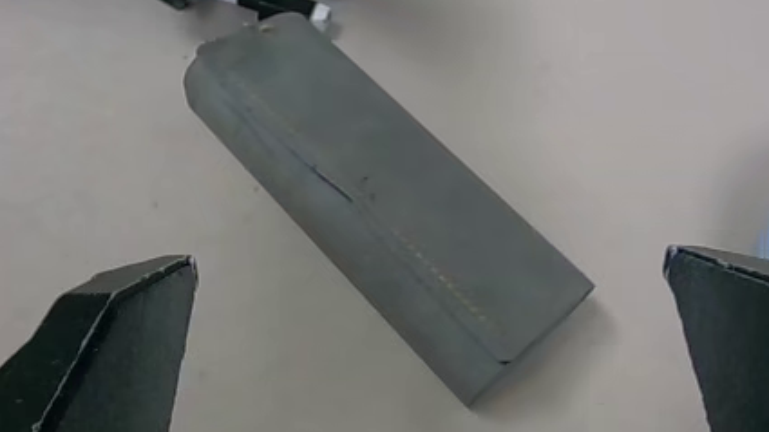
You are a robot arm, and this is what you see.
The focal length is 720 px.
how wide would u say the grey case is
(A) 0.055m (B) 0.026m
(A)
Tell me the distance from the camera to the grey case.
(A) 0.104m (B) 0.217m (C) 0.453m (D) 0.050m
(B)
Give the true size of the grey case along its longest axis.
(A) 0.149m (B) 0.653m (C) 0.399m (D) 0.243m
(A)
